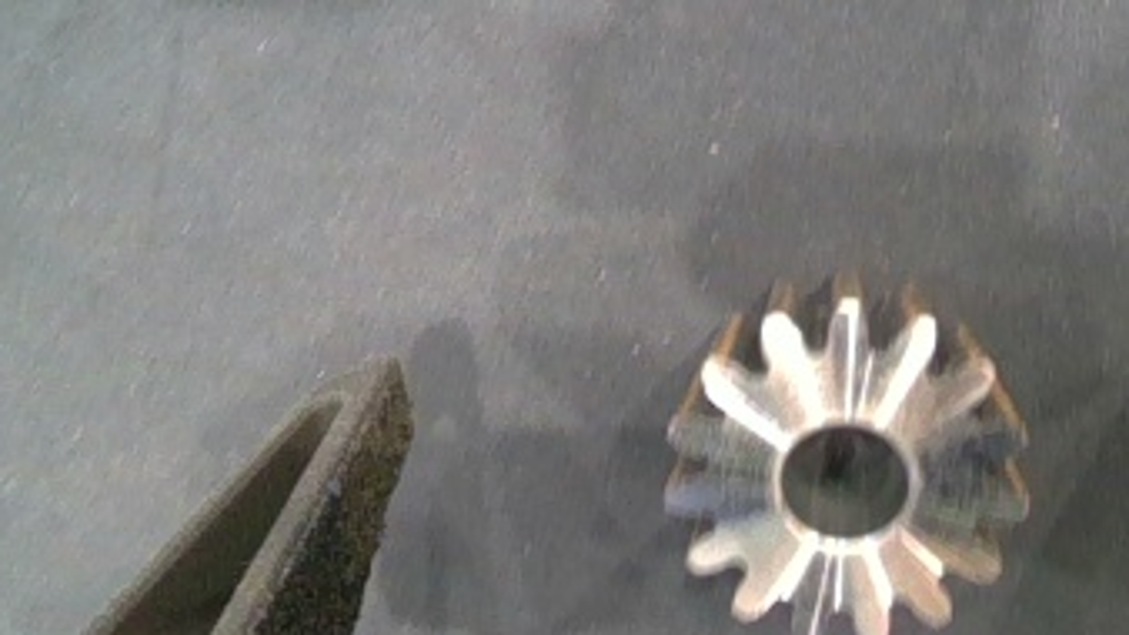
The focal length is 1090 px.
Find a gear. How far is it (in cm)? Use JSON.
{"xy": [850, 439], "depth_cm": 12.7}
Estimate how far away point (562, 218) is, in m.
0.144
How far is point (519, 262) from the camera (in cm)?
14.6
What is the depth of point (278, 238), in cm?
14.9
